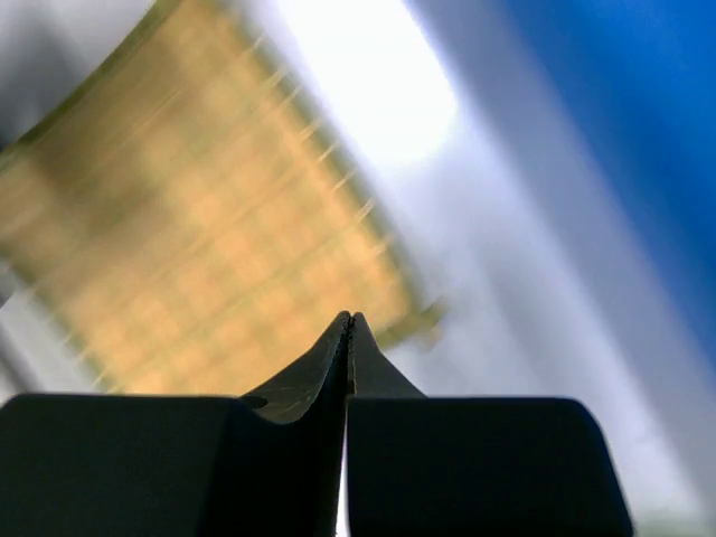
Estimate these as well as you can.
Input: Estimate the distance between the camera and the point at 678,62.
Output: 7.6 inches
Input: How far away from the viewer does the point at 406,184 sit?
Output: 8.8 inches
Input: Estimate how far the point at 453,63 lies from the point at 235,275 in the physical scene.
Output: 6.3 inches
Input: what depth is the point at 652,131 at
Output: 7.9 inches
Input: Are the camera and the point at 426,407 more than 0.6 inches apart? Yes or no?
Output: Yes
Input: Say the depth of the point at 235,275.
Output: 9.9 inches
